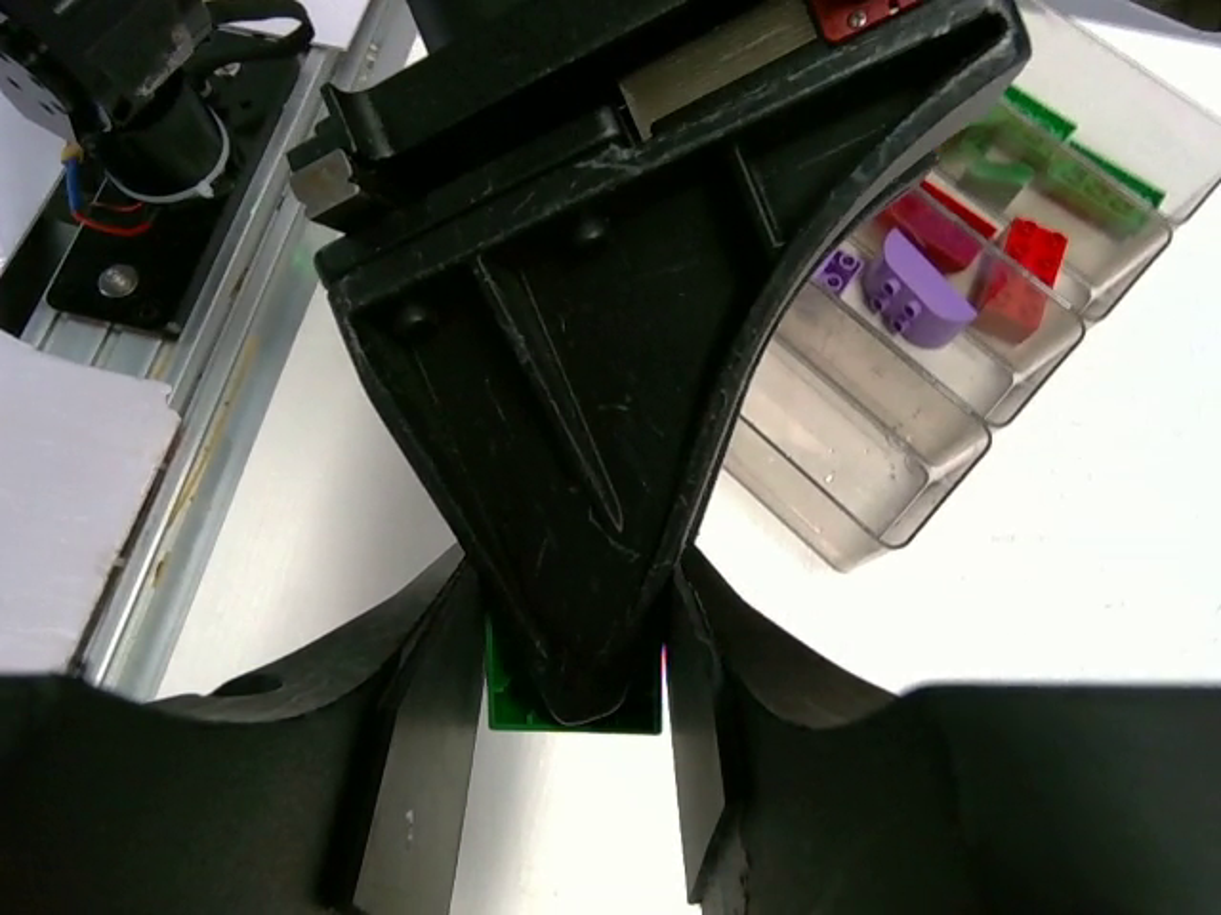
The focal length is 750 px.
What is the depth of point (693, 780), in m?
0.097
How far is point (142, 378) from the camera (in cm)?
38.6
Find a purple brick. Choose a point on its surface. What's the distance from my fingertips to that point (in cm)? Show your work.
Where the fingertips would meet: at (579, 552), depth ≈ 14.9 cm
Purple brick: at (909, 294), depth ≈ 38.8 cm
Forward = object depth - fingertip depth = 38.8 - 14.9 = 23.9 cm
Right of the fingertips ≈ 16.2 cm
Down from the fingertips ≈ -10.7 cm
Straight-line distance = √(forward² + right² + down²) = √(23.9² + 16.2² + (-10.7)²) = 30.8 cm
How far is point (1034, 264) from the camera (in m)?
0.408
